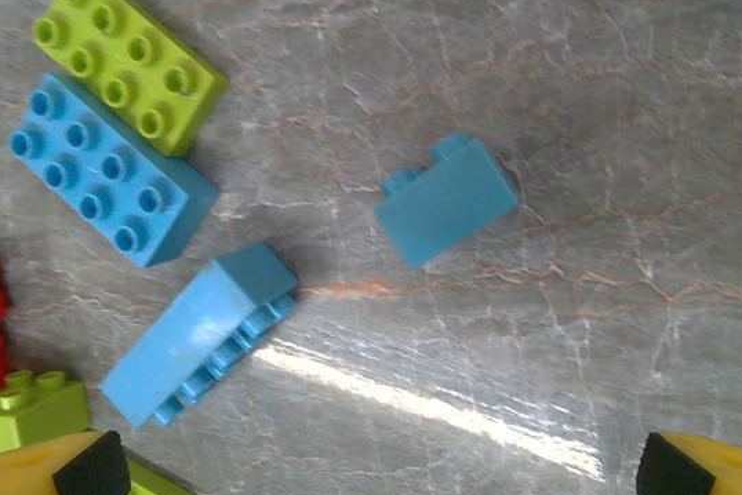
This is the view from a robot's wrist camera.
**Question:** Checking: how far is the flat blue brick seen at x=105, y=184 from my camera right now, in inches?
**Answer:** ~6.8 in.

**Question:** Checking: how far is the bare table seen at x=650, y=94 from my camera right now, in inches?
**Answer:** ~5.7 in.

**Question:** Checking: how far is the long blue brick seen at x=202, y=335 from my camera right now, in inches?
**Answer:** ~6.3 in.

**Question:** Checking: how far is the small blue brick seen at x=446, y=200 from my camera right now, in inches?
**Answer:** ~5.2 in.

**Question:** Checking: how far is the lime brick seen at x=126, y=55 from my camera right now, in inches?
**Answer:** ~6.7 in.

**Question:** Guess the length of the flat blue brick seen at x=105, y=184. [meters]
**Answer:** ~0.067 m.

